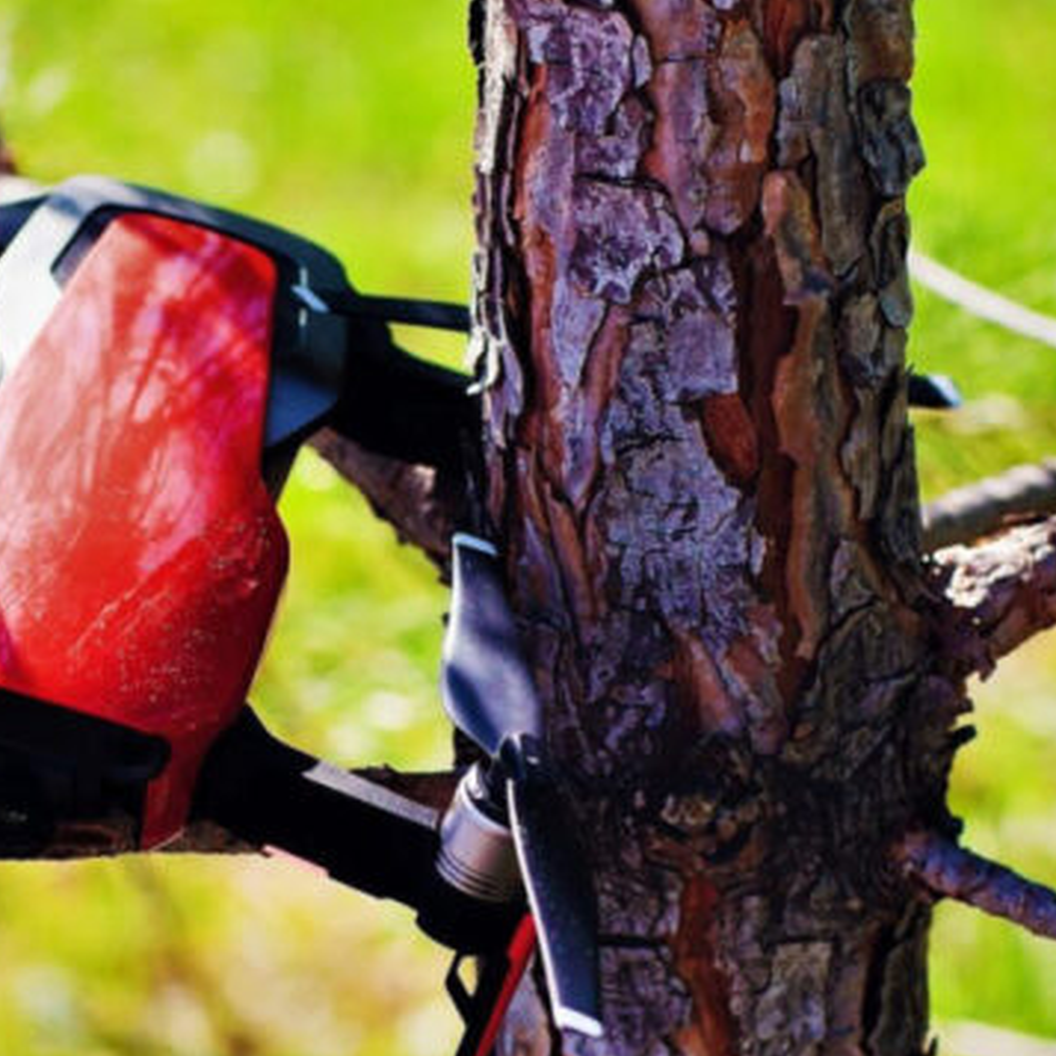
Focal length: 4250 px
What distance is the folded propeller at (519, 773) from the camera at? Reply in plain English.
About 0.761 metres.

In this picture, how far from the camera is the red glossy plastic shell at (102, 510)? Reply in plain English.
It's 0.782 metres away.

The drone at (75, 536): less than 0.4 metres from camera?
no

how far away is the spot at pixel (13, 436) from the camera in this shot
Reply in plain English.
Looks like 0.792 metres.

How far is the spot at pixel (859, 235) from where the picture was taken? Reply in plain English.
0.786 metres or so.

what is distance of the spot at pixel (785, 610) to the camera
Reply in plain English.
0.805 metres.

